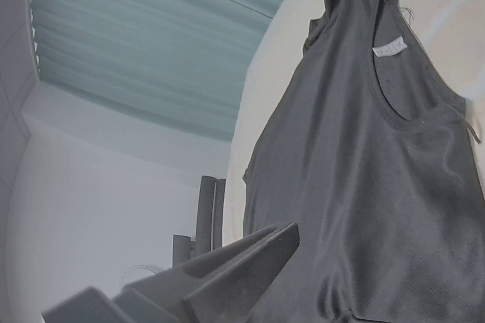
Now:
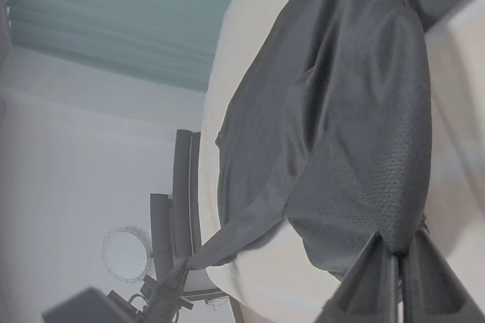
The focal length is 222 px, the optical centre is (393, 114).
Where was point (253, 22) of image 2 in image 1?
[274, 75]
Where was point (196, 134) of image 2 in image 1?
[221, 181]
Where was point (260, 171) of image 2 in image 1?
[282, 191]
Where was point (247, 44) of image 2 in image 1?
[270, 93]
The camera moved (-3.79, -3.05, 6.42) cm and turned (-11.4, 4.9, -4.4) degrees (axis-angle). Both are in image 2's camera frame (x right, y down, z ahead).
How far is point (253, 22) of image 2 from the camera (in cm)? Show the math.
In image 1: (274, 75)
Lens distortion: too large to triangulate
Estimated depth ≈ 46.1 cm
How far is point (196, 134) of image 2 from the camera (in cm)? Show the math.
In image 1: (221, 181)
Lens distortion: too large to triangulate
Estimated depth ≈ 179.5 cm
